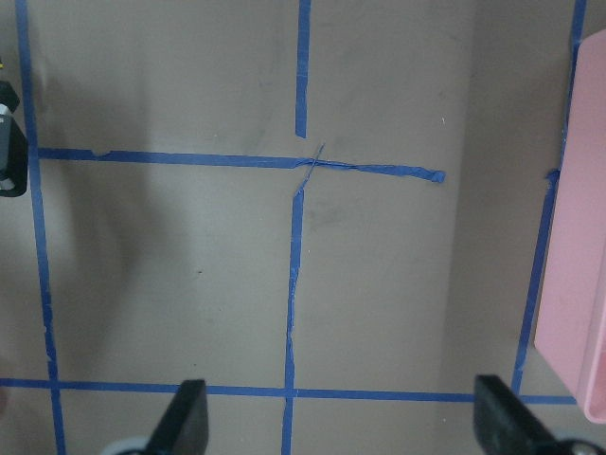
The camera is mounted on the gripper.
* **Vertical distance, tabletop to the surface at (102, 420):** 0.0 inches
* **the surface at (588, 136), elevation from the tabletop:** 1.4 inches
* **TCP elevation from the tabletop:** 10.4 inches
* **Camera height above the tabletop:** 16.0 inches
